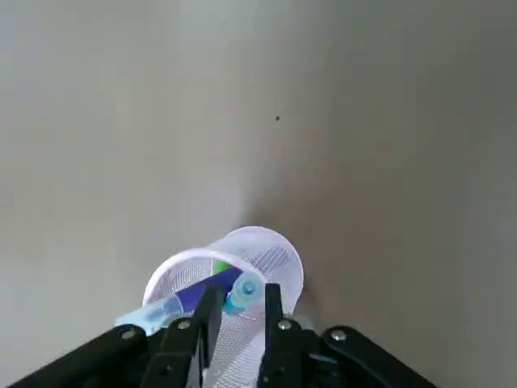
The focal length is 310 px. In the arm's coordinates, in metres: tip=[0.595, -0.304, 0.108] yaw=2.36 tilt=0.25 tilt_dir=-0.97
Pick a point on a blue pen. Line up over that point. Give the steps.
Blue pen: at (240, 290)
Spot straight below the gripper: (252, 288)
Error right in the picture ≈ -0.007 m
Error up in the picture ≈ -0.001 m
Picture right, in the arm's axes = (cos(yaw), sin(yaw)) = (cos(2.36), sin(2.36)) = (-0.710, 0.704)
Picture up, in the arm's axes = (-sin(yaw), cos(yaw)) = (-0.704, -0.710)
Move = error right × picture right + error up × picture up = -0.007 × (-0.710, 0.704) + (-0.001) × (-0.704, -0.710) = (0.006, -0.004) m
Target = tip + move = (0.595, -0.304) + (0.006, -0.004) = (0.601, -0.308) m
Distance to move = √(0.006² + (-0.004)²) = 0.007 m
Lined up to begin with (within 0.02 m)? 0.007 < 0.02, so yes
